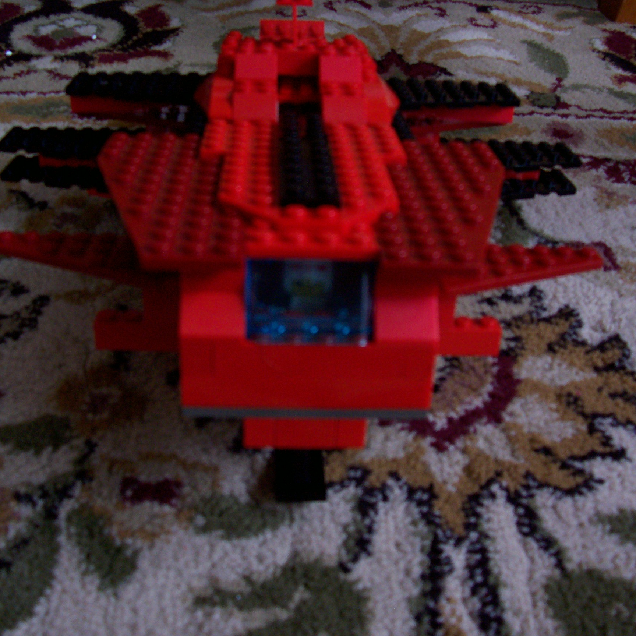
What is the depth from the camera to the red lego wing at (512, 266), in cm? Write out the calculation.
Edge pixels: (442, 284), (599, 254)
True size parallel to the image plane ≈ 5.1 cm
Apparent size = √((599 − 442)² + (284 − 254)²) = 160 px
Focal length ≈ 830 px
Depth = focal length × true size / apparent size = 830 × 5.1 / 160 = 26.5 cm
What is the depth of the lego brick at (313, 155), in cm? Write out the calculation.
Edge pixels: (307, 104), (309, 207)
True size parallel to the image plane ≈ 3.3 cm
Apparent size = √((309 − 307)² + (207 − 104)²) = 103 px
Depth = focal length × true size / apparent size = 830 × 3.3 / 103 = 26.6 cm
